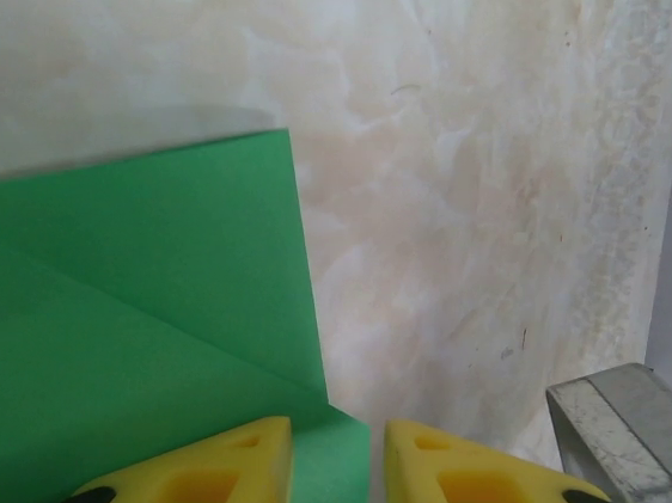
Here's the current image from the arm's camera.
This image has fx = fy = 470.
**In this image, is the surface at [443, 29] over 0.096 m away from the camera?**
yes

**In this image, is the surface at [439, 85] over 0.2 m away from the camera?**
no

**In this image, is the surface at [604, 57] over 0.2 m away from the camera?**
yes

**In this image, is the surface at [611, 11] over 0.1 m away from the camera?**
yes

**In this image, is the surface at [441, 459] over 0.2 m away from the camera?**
no

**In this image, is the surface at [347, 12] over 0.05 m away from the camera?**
yes

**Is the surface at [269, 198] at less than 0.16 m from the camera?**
yes

